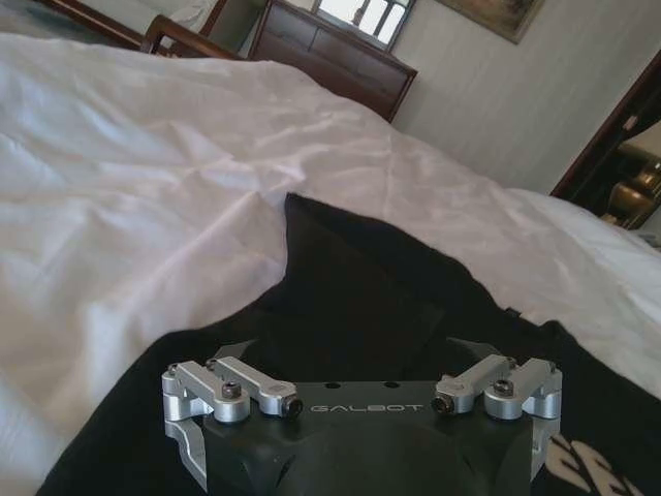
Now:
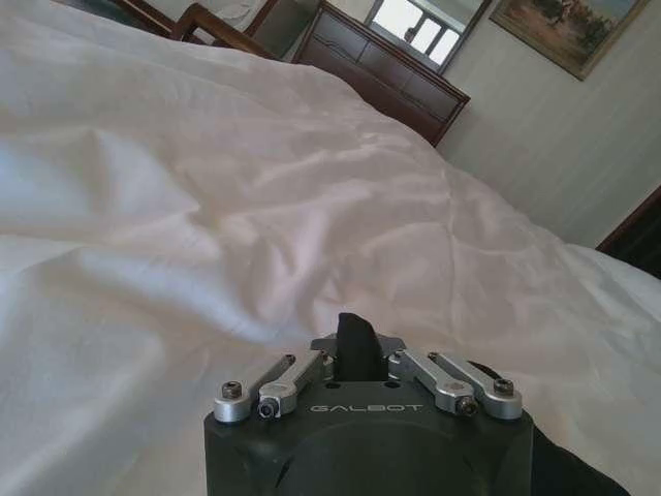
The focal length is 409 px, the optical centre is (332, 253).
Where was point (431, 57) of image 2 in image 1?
[379, 36]
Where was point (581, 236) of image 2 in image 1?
[534, 184]
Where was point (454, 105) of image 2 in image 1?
[404, 80]
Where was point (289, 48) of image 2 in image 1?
[243, 42]
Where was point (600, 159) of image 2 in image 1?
[542, 114]
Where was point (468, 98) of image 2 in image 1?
[416, 72]
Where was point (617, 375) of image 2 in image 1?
[501, 248]
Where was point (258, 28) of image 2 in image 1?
[213, 27]
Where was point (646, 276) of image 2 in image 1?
[566, 204]
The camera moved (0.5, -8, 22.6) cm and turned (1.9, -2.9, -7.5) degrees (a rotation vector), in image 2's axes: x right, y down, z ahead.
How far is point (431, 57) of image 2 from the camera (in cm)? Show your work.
In image 1: (379, 36)
Lens distortion: small
With the camera's turn undone = (379, 36) rotated by (-1.9, 2.9, 7.5) degrees = (426, 60)
Shift in x = 426 - 431 = -5 px, too small to triangulate
Estimated depth: about 295.7 cm
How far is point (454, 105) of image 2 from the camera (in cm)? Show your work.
In image 1: (404, 80)
Lens distortion: small
With the camera's turn undone = (404, 80) rotated by (-1.9, 2.9, 7.5) degrees = (446, 106)
Shift in x = 446 - 454 = -8 px, too small to triangulate
Estimated depth: about 262.8 cm
